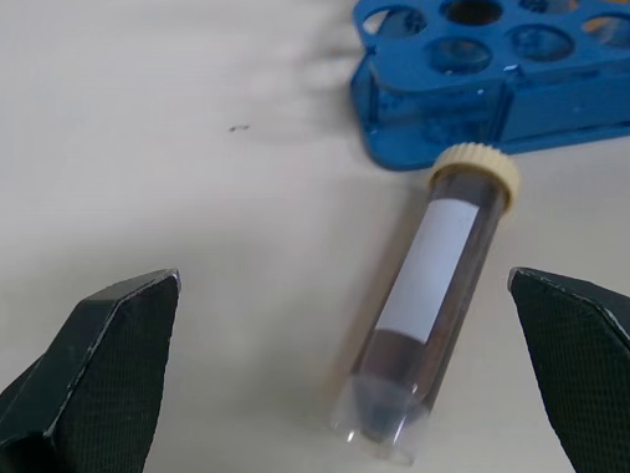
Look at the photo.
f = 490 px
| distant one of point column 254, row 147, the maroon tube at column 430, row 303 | Point column 254, row 147. |
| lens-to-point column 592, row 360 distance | 75 millimetres. |
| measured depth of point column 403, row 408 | 134 millimetres. |
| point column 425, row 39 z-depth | 215 millimetres. |
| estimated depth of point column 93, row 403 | 63 millimetres. |
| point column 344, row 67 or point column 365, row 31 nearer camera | Point column 365, row 31. |
